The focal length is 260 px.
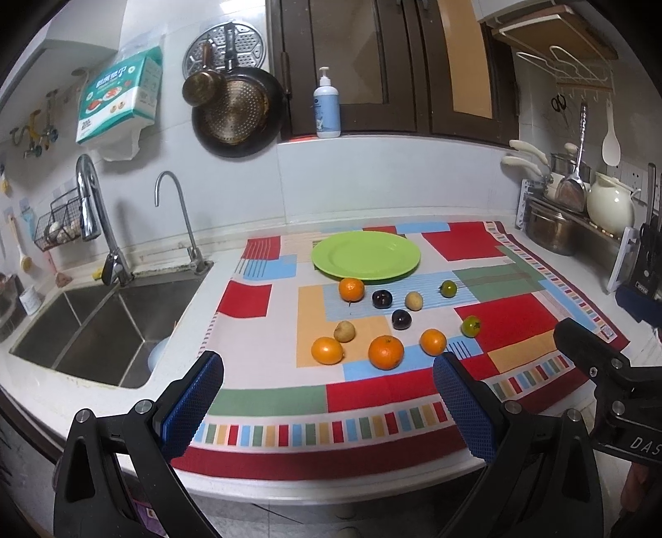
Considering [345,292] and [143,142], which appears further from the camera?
[143,142]

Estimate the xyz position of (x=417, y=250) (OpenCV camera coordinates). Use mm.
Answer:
(180, -60, 489)

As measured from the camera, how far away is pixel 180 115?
1.459 ft

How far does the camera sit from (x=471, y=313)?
34.5 cm

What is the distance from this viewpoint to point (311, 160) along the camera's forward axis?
1.801 feet

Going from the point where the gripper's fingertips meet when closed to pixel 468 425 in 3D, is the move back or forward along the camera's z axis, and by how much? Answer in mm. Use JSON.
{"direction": "back", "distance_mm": 62}

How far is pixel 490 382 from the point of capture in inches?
9.25

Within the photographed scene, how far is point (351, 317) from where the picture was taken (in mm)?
364

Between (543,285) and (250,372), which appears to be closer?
(250,372)

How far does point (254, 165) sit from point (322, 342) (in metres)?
0.46

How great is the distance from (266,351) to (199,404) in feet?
0.80

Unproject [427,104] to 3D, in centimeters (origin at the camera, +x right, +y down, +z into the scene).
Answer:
(27.0, -48.2, 53.1)

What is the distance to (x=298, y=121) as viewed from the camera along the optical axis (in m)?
0.55

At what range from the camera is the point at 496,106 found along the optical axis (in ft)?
1.72

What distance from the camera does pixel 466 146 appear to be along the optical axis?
536 mm

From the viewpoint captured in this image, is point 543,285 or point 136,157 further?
point 136,157

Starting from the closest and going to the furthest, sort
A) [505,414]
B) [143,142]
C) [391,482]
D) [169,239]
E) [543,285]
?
[505,414] → [391,482] → [543,285] → [143,142] → [169,239]

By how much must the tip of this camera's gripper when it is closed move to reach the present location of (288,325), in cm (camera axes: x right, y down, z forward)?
(-5.7, 2.9, 23.0)

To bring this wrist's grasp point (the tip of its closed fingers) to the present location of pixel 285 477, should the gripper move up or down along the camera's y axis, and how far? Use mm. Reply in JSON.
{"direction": "down", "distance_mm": 140}

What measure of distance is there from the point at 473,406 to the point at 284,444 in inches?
7.89

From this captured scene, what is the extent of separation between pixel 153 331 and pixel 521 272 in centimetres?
96.2

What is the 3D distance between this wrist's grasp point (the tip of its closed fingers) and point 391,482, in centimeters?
15.3

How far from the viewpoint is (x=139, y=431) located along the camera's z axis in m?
0.05

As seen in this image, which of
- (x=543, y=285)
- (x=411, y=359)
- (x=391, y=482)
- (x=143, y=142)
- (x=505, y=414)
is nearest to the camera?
(x=505, y=414)

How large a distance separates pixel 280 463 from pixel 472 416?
19.4 cm

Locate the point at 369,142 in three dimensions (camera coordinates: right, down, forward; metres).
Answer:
(0.098, -0.327, 0.534)

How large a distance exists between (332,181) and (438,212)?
29.7 cm
